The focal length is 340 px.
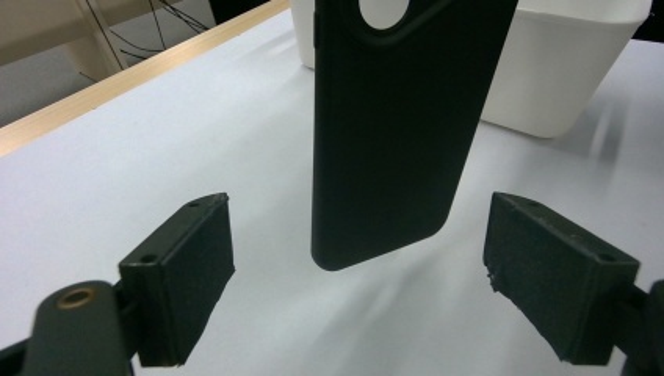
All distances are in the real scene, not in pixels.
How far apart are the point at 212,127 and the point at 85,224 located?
0.414 feet

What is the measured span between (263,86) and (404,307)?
0.266 m

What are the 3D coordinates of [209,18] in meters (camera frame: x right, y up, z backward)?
(-0.619, 0.857, -1.698)

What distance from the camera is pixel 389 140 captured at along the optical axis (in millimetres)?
130

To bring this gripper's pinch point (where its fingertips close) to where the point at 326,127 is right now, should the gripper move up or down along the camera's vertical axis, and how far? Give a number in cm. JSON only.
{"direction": "up", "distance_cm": 2.8}

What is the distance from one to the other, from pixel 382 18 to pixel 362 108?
0.199m

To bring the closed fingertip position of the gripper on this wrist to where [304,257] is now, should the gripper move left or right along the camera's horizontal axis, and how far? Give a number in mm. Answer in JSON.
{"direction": "left", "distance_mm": 27}

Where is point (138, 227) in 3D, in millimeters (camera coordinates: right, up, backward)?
(-131, -27, -229)

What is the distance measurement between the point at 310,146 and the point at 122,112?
0.195 m

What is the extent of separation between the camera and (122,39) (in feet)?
6.156

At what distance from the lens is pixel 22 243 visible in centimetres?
22.1

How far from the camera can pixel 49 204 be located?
9.65 inches

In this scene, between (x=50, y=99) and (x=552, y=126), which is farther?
(x=50, y=99)

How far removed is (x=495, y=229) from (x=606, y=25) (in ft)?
0.658

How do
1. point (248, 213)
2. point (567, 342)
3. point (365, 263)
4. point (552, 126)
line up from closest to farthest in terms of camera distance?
1. point (567, 342)
2. point (365, 263)
3. point (248, 213)
4. point (552, 126)

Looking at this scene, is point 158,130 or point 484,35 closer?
point 484,35

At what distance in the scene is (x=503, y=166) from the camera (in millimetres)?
261

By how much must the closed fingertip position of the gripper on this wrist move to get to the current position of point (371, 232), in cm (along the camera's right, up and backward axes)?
(0.9, -1.3, -4.2)

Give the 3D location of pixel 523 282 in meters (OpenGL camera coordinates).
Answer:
(0.043, -0.021, -0.075)

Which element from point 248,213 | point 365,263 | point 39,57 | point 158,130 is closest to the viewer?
point 365,263

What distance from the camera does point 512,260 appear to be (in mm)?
79

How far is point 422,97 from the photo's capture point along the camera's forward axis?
4.94 inches

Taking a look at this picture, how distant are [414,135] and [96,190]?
9.57 inches

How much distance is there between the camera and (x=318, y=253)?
0.150 m

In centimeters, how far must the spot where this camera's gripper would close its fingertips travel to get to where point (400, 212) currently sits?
4.8

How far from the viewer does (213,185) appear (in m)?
0.256

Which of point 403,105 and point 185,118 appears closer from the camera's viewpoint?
point 403,105
